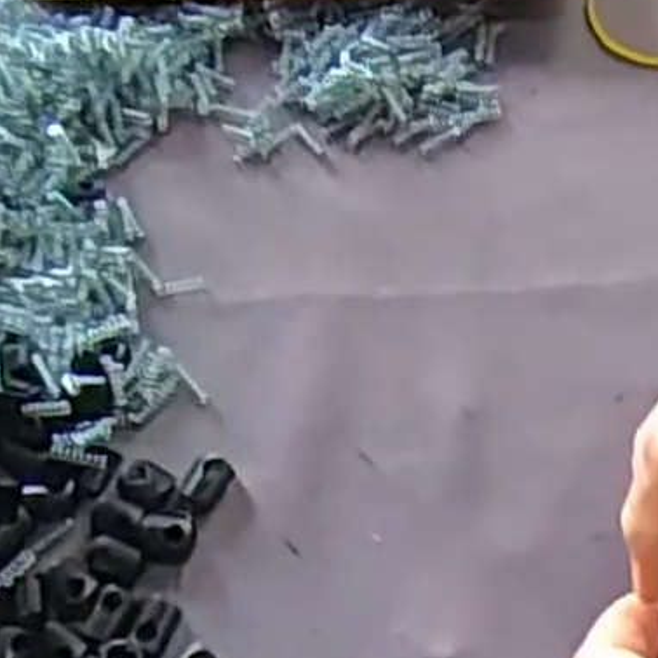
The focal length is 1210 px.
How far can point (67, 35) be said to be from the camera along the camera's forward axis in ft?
1.44

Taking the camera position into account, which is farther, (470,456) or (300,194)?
(300,194)

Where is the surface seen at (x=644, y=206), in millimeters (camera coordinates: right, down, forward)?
(101, -39, 381)

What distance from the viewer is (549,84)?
1.341 ft

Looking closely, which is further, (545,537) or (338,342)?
(338,342)

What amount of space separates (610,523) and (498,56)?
0.561 feet

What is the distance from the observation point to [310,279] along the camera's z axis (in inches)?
15.30

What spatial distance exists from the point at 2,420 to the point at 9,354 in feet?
0.07

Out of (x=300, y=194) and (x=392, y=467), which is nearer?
(x=392, y=467)

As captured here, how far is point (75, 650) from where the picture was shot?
34.1 centimetres

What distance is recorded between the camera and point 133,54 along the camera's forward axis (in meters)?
0.43

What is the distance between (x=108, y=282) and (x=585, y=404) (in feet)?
0.51

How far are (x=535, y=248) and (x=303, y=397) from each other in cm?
8.6

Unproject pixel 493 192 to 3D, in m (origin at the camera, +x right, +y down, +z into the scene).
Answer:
(0.054, -0.045, 0.393)

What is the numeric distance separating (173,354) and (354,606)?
0.10 meters

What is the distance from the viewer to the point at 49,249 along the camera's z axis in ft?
1.31

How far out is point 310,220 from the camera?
1.309ft

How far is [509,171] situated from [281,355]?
9.7 cm

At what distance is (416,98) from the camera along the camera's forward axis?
16.17 inches

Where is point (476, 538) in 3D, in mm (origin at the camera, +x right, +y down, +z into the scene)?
(41, 58, 343)

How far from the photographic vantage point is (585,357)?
0.36 meters
